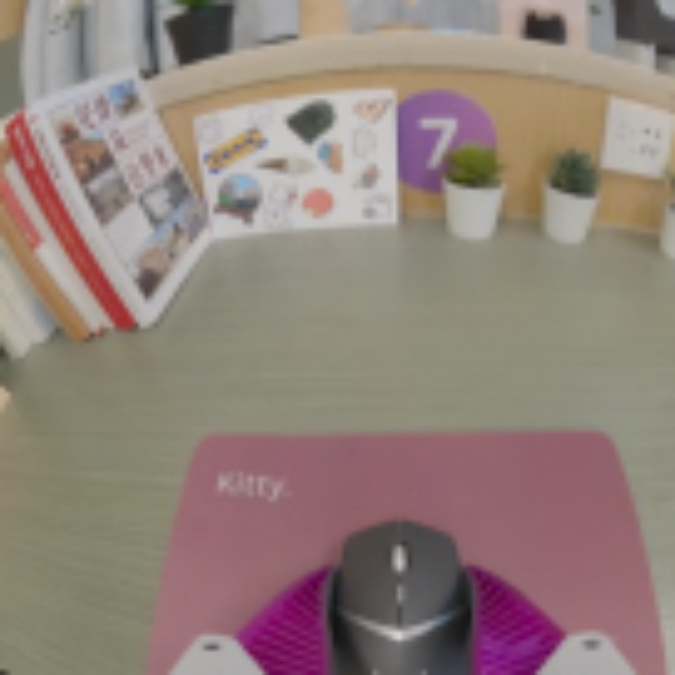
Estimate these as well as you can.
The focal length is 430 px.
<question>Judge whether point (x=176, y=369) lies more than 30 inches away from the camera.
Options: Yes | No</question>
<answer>No</answer>
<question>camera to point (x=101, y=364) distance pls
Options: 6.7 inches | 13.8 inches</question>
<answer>13.8 inches</answer>
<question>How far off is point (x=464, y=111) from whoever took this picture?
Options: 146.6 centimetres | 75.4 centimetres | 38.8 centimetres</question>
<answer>38.8 centimetres</answer>
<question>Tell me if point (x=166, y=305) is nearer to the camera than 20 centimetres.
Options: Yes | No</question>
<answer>No</answer>
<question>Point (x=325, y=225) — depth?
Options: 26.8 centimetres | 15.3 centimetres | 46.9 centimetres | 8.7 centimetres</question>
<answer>46.9 centimetres</answer>
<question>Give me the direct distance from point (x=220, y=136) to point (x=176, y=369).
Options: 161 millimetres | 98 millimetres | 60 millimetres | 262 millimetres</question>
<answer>262 millimetres</answer>
